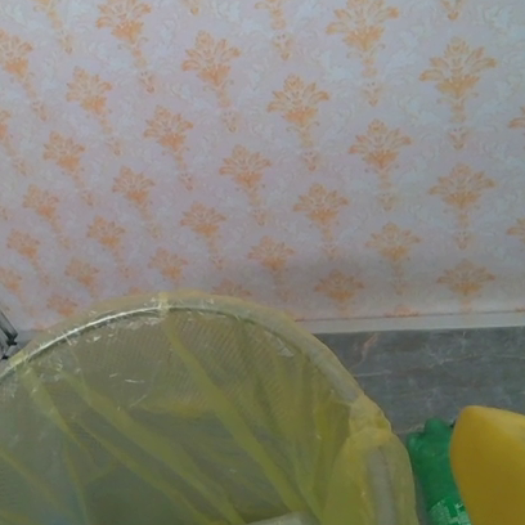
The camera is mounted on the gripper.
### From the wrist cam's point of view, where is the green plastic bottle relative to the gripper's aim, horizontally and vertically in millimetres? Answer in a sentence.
Depth aside, aligning with the green plastic bottle needs a move of 197 millimetres right and 271 millimetres down.

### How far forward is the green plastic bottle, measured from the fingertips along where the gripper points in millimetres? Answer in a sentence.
Only counting the approach direction, the green plastic bottle is forward of the fingertip plane by 239 millimetres.

